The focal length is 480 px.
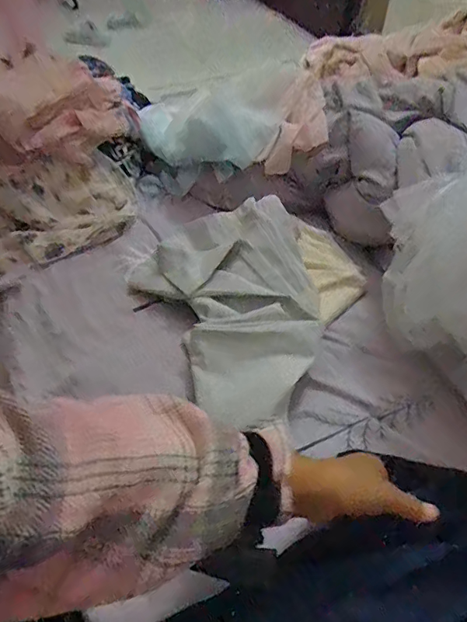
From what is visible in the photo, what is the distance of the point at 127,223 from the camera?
0.784 meters

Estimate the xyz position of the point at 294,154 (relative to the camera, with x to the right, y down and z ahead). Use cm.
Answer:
(10.3, -26.6, 80.8)

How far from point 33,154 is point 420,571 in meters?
0.755

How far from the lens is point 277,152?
2.668 ft

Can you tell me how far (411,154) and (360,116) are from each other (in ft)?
0.355

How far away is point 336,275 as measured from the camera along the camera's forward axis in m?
0.720

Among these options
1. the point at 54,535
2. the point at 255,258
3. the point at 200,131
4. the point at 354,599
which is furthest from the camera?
the point at 200,131

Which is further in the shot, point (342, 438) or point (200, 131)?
point (200, 131)

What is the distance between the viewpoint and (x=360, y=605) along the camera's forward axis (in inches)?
16.49

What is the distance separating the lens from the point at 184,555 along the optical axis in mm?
329

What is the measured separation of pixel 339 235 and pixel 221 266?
0.222m

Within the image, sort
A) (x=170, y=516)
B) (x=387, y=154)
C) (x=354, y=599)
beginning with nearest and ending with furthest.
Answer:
(x=170, y=516)
(x=354, y=599)
(x=387, y=154)

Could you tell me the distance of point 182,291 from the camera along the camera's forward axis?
655 millimetres

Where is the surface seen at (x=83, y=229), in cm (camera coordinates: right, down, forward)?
(-23.9, -13.0, 75.7)

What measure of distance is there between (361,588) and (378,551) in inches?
1.40

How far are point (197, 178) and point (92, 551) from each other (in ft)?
2.187

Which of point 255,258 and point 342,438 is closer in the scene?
point 342,438

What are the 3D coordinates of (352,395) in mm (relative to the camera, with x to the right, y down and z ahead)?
(153, 109, 612)

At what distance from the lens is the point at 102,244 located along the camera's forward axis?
773mm

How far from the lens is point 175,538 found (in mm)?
328

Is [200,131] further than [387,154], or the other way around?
[200,131]

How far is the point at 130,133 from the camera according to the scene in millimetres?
845

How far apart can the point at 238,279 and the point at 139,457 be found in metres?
0.362
